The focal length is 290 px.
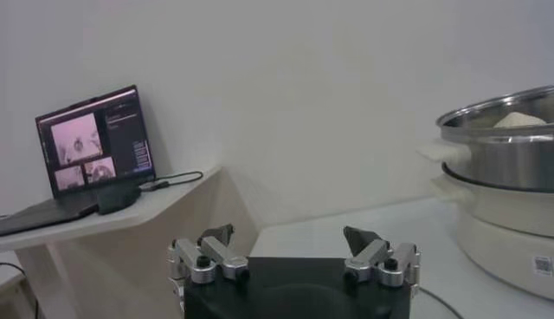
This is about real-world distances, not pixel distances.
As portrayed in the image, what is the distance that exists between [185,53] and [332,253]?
0.602 metres

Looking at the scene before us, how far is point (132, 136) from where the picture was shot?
77.3 cm

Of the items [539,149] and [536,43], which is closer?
[539,149]

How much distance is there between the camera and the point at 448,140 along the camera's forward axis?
1.327 feet

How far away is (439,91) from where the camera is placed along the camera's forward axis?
0.646 metres

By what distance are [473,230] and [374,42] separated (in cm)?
44.7

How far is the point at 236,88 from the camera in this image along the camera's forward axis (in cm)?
72.8

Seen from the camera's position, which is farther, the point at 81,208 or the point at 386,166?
the point at 386,166

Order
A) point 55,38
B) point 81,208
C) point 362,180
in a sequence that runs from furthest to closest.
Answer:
point 55,38, point 362,180, point 81,208

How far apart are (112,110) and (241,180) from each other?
0.404 m

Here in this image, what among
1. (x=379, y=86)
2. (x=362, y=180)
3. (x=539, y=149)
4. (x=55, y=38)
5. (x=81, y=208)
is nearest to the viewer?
(x=539, y=149)

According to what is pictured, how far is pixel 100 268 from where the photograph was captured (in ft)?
3.036

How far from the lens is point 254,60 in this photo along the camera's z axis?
70.6cm

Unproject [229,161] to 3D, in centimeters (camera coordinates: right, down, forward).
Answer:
(-13.1, 0.2, 77.1)

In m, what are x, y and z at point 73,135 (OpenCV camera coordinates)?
(-0.590, -0.072, 0.811)

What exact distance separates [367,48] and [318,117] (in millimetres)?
194

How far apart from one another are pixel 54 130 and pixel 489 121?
42.14 inches

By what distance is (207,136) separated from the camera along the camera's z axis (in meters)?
0.768

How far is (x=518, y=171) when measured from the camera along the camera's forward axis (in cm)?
32.0

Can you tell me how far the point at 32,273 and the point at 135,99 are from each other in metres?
0.592

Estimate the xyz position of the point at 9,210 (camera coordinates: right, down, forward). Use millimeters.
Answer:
(-898, 165, 944)

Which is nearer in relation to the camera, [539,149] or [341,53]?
[539,149]

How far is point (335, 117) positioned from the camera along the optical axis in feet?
2.291
